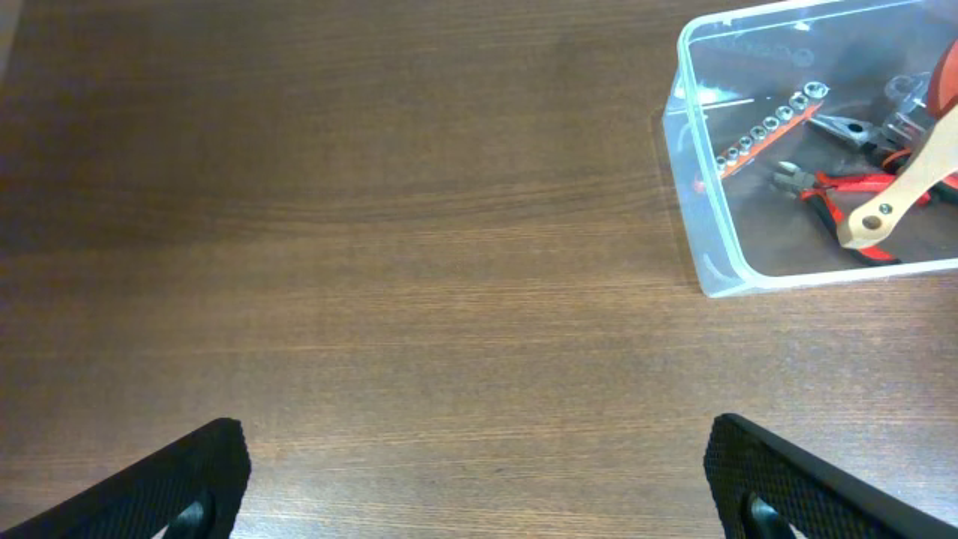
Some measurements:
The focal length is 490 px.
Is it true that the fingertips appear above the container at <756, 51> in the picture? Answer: no
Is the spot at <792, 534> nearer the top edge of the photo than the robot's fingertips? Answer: no
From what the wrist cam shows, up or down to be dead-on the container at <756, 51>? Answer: up
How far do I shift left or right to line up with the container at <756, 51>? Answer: right: 199 millimetres
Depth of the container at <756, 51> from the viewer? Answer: 346 millimetres
